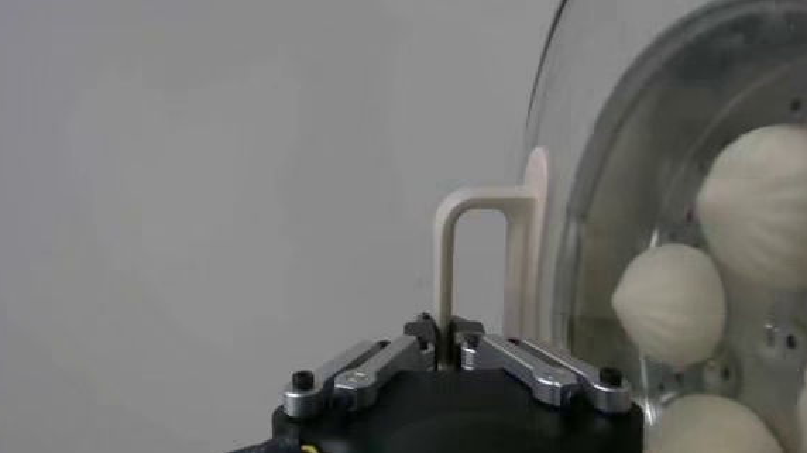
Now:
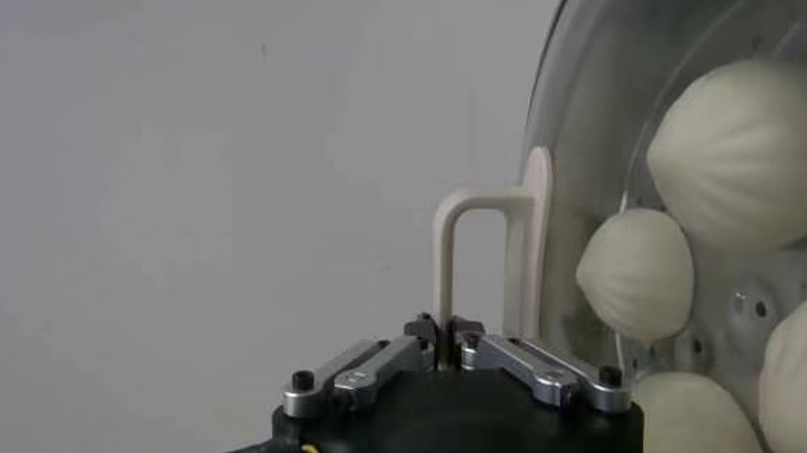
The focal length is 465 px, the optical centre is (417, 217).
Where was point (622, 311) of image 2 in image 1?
[655, 337]
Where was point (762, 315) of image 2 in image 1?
[792, 347]
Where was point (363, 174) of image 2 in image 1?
[398, 187]
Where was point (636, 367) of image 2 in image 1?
[663, 389]
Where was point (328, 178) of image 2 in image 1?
[364, 188]
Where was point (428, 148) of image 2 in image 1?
[461, 168]
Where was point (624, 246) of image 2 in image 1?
[660, 277]
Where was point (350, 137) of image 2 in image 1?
[389, 152]
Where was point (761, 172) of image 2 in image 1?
[804, 223]
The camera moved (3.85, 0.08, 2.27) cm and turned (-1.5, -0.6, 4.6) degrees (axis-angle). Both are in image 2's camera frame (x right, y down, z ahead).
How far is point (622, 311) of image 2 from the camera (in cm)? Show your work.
Same point in image 1: (655, 337)
Lens distortion: small
With the camera's turn undone = (655, 337) rotated by (1.5, 0.6, -4.6) degrees = (668, 305)
Disparity in x = 668 - 622 = 46 px
Pixels from centre = 668 - 417 = 251 px
Depth = (focal length · move right - pixels from centre · move ahead) / disparity = (465 · 3.85 - 251 · 2.27) / 46 = (1790.25 - 569.77) / 46 = 1220.48 / 46 = 26.5 cm
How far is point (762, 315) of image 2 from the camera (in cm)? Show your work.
Same point in image 1: (792, 347)
Lens distortion: small
With the camera's turn undone = (792, 347) rotated by (1.5, 0.6, -4.6) degrees = (807, 304)
Disparity in x = 807 - 762 = 45 px
Pixels from centre = 807 - 417 = 390 px
Depth = (focal length · move right - pixels from centre · move ahead) / disparity = (465 · 3.85 - 390 · 2.27) / 45 = (1790.25 - 885.3) / 45 = 904.95 / 45 = 20.1 cm
